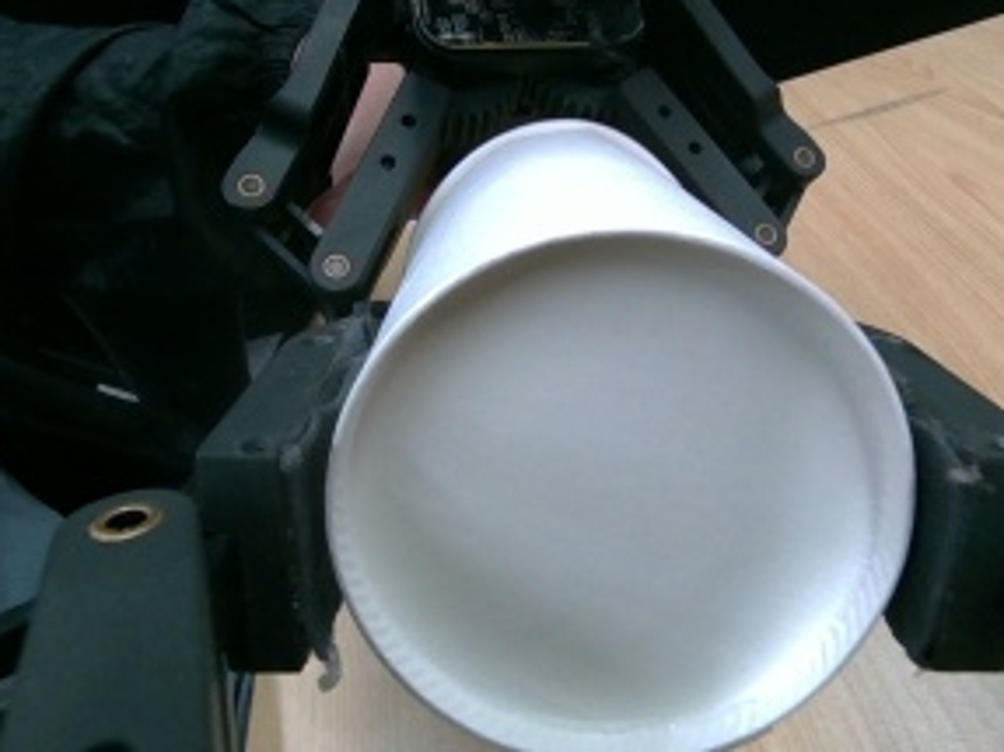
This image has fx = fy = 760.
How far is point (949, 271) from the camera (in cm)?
32.7
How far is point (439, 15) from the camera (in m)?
0.163
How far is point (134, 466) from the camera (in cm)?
33.3
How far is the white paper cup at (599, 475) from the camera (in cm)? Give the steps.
Actual size ≈ 5.2 cm
Endpoints: (421, 698), (774, 259)
Size in pixels = √((774 - 421)² + (698 - 259)²) = 563 px
Depth = focal length · actual size / size in pixels = 760 · 5.2 / 563 = 7.0 cm
